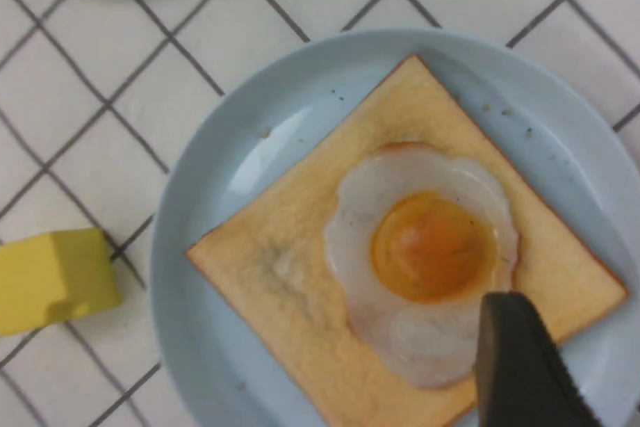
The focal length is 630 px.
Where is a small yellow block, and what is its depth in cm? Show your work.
Pixel: (47, 272)
Edges: (36, 235), (58, 322)
Size in pixels = √((58 - 36)² + (322 - 235)²) = 90 px
Actual size ≈ 3.4 cm
Distance from the camera = focal length × actual size / size in pixels = 630 × 3.4 / 90 = 23.8 cm
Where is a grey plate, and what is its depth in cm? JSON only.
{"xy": [304, 92], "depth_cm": 24.8}
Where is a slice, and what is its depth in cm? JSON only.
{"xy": [257, 255], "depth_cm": 24.0}
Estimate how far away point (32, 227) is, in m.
0.276
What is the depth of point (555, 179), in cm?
23.3
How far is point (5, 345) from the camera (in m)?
0.280
